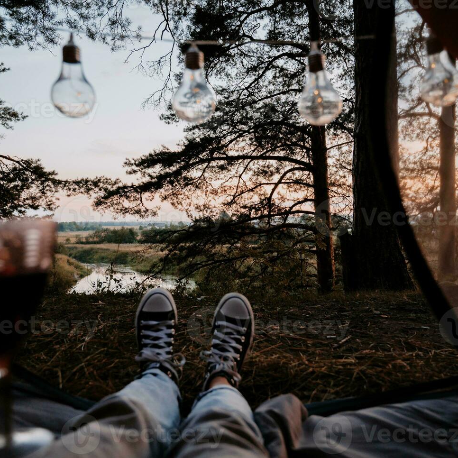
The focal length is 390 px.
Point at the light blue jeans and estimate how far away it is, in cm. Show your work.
Position in the image: (169, 403)
Edges: (116, 393), (252, 417)
Size in the image = √((252 − 116)² + (417 − 393)²) = 138 px
True size ≈ 26.9 cm
Depth = focal length × true size ÷ size in the image = 390 × 26.9 ÷ 138 = 76.0 cm
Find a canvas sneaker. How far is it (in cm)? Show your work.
Position in the image: (230, 339)
Edges: (205, 390), (239, 294)
Size in the image = √((239 − 205)² + (390 − 294)²) = 102 px
True size ≈ 27.7 cm
Depth = focal length × true size ÷ size in the image = 390 × 27.7 ÷ 102 = 105.9 cm
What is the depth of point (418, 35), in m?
0.752
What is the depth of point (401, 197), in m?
0.705
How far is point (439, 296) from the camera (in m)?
0.693
